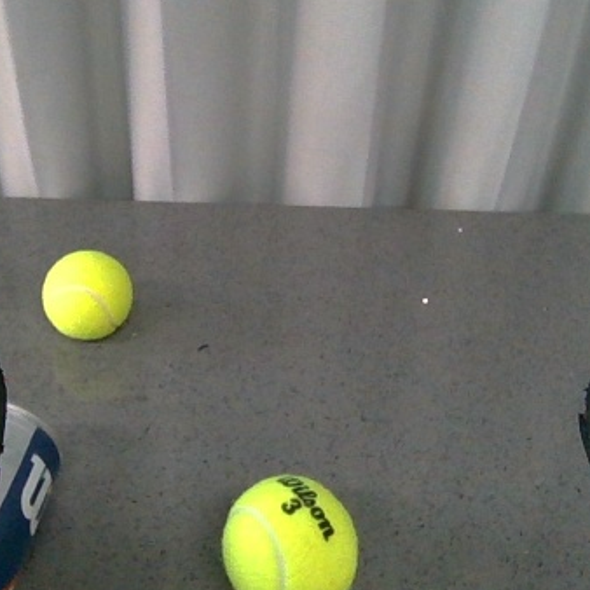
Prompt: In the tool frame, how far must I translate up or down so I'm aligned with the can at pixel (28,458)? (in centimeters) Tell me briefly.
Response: Move 22 centimeters down.

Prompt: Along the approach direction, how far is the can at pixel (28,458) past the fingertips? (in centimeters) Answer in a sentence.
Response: In the gripper's forward direction, the gap from the tips to the can at pixel (28,458) measures 18 centimeters.

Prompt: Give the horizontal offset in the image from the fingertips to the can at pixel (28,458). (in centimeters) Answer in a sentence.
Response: The TCP must translate sideways to align with the can at pixel (28,458), by 11 centimeters left.

